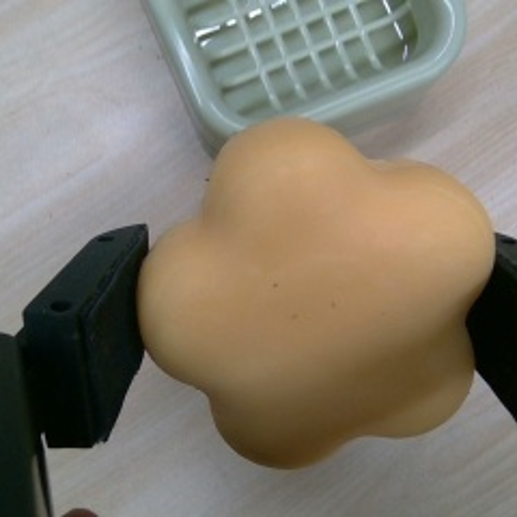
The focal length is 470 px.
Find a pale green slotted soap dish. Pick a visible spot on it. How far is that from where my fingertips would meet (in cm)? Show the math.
Where the fingertips would meet: at (311, 285), depth: about 11.2 cm
Pale green slotted soap dish: at (330, 61), depth: about 15.0 cm
Ahead = object depth - fingertip depth = 15.0 - 11.2 = 3.8 cm
Right of the fingertips: about 1.0 cm
Down from the fingertips: about -7.0 cm
Straight-line distance = sqrt(ahead^2 + right^2 + down^2) = sqrt(3.8^2 + 1.0^2 + (-7.0)^2) = 8.0 cm
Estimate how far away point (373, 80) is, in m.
0.134
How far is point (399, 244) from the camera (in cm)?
7.6
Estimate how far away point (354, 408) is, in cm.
8.5
